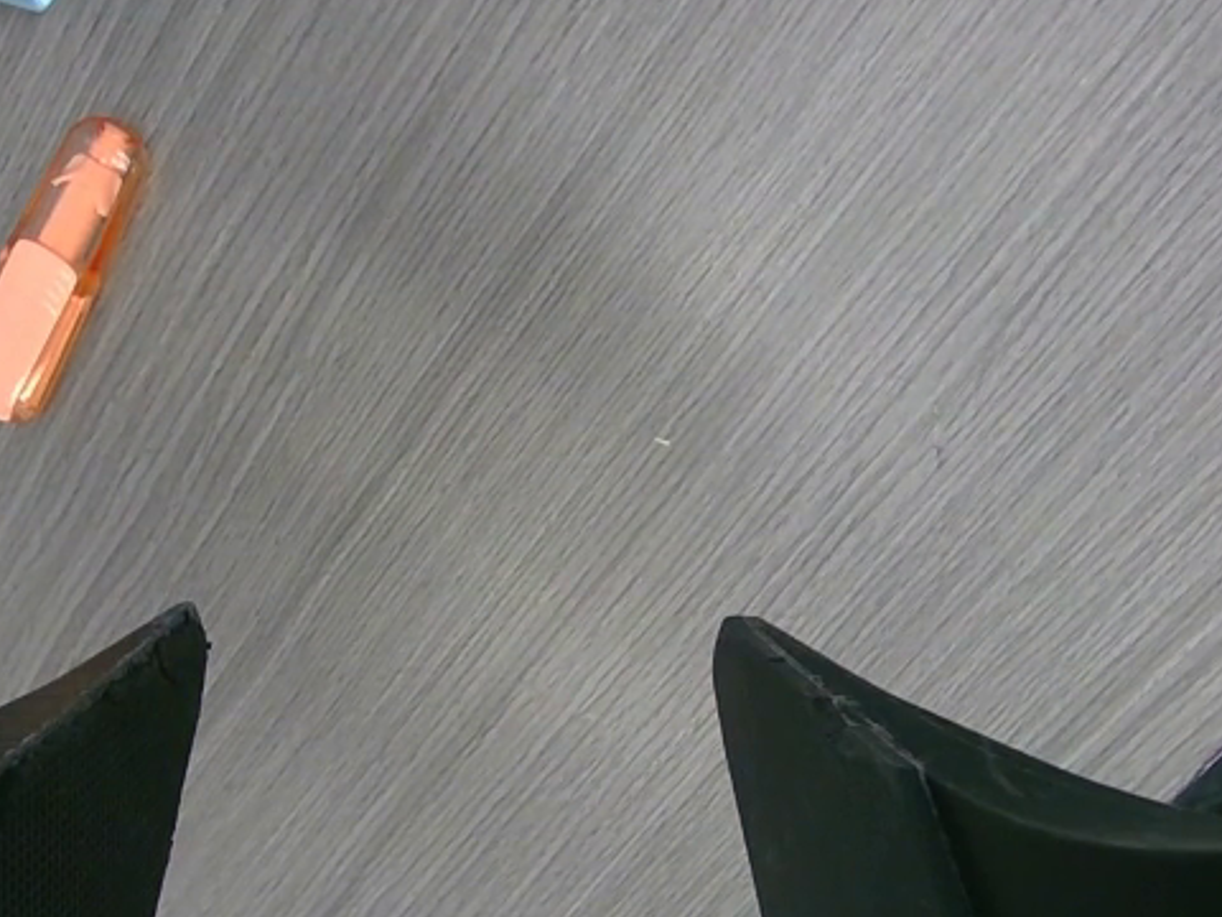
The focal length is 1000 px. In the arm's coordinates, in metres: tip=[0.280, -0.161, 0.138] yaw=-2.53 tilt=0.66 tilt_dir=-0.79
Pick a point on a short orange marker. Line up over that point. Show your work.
Short orange marker: pixel (49, 304)
Where the gripper would land: (533, 464)
Error right in the image ≈ -0.125 m
Error up in the image ≈ 0.044 m
Image right, in the arm's axes = (cos(yaw), sin(yaw)) = (cos(-2.53), sin(-2.53)) = (-0.819, -0.574)
Image up, in the arm's axes = (-sin(yaw), cos(yaw)) = (0.574, -0.819)
Move = error right × image right + error up × image up = -0.125 × (-0.819, -0.574) + 0.044 × (0.574, -0.819) = (0.128, 0.036) m
Target = tip + move = (0.280, -0.161) + (0.128, 0.036) = (0.408, -0.125) m
Distance to move = √(0.128² + 0.036²) = 0.133 m
Already lined up (within 0.02 m)? 0.133 ≥ 0.02, so no
